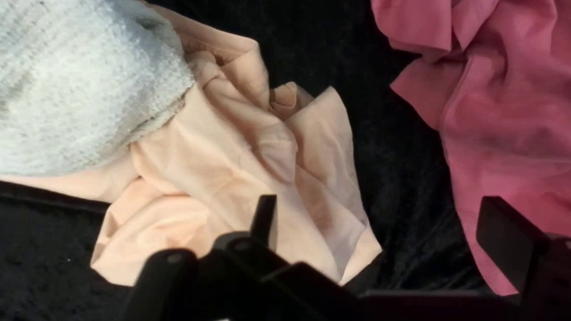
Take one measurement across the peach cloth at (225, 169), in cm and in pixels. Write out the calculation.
Real size ≈ 18.9 cm
Edge pixels: (123, 284), (298, 87)
Apparent size = √((298 − 123)² + (284 − 87)²) = 264 px
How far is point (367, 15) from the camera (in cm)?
24.4
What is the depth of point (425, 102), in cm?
24.8
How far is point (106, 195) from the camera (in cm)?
29.1
